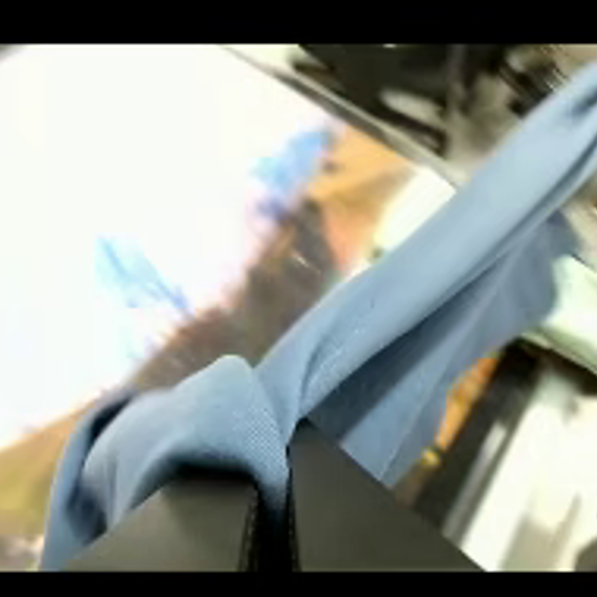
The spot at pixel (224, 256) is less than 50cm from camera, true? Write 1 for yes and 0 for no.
0

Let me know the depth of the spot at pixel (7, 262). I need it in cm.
About 83.7cm.

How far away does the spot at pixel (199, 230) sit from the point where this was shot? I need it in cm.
About 95.1cm.

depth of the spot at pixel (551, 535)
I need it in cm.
About 81.8cm.

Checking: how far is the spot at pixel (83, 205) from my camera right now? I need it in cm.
About 91.9cm.

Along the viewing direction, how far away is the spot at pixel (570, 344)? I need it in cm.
About 94.9cm.

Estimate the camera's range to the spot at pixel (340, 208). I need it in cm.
About 105.1cm.

